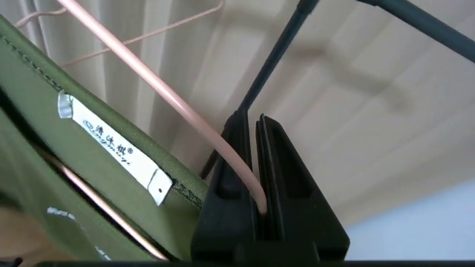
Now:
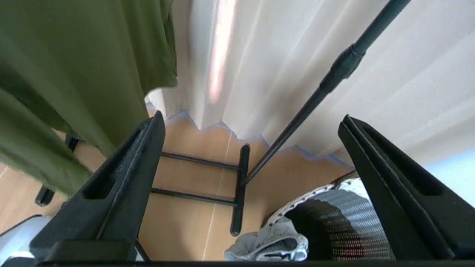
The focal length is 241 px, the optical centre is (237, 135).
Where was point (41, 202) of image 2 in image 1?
out of view
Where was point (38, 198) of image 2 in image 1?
out of view
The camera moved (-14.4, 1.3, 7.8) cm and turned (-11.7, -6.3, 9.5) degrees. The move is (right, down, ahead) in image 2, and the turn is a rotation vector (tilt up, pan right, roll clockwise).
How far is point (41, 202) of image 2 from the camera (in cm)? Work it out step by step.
In image 1: out of view, so can't triangulate
Estimated depth ≈ 86.8 cm
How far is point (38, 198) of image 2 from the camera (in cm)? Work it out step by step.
In image 1: out of view, so can't triangulate
Estimated depth ≈ 86.6 cm
